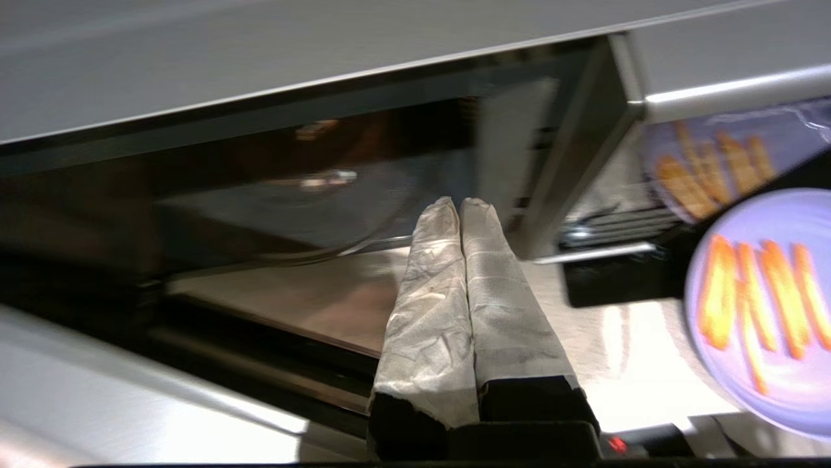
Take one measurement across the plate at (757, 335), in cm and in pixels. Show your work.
True span ~ 18.2 cm
Edge pixels: (757, 196), (757, 415)
Apparent span = 415 - 196 = 219 px
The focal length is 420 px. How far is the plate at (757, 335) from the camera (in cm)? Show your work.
Depth = focal length * true span / apparent span = 420 * 18.2 / 219 = 34.9 cm
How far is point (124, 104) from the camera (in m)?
0.149
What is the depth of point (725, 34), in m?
0.142
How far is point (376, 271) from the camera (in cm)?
42.0
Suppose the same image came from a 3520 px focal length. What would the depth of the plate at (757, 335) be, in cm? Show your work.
Depth = focal length * true span / apparent span = 3520 * 18.2 / 219 = 292.5 cm
